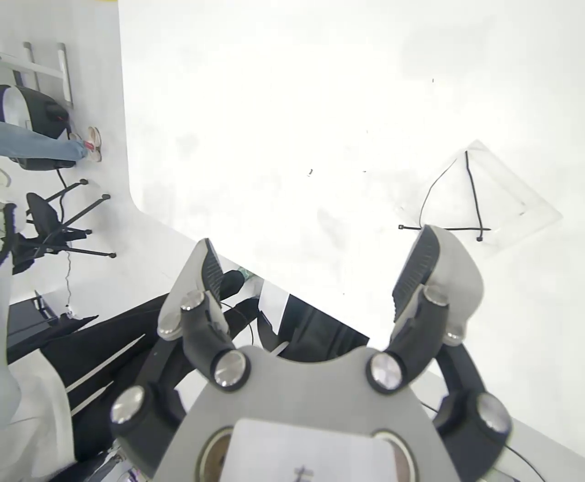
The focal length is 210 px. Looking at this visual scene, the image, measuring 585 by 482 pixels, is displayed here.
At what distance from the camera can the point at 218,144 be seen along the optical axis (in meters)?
0.35

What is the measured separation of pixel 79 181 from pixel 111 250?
783 millimetres

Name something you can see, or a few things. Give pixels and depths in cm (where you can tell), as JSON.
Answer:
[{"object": "white table", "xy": [273, 114], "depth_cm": 29.7}, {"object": "clear tray", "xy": [523, 201]}]

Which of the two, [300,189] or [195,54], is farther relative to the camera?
[195,54]

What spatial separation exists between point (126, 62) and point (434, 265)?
64.1 cm

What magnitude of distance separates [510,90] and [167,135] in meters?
0.52

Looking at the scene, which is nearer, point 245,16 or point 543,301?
point 543,301

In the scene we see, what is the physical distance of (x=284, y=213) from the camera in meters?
0.33

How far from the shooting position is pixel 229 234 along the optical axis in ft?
1.28

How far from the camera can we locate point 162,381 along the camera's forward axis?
67 mm

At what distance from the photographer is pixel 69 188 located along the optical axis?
2.15 m

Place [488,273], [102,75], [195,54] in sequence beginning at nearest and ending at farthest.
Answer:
1. [488,273]
2. [195,54]
3. [102,75]

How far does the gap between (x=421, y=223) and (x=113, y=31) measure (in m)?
2.50

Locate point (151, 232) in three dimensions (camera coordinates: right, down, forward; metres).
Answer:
(-1.420, 0.065, 1.818)

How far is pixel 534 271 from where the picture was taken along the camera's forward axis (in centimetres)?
20.7

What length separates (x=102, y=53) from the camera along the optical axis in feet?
5.32

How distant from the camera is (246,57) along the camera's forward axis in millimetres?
297

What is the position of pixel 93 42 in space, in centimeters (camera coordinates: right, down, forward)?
(-177.3, -149.3, 164.4)
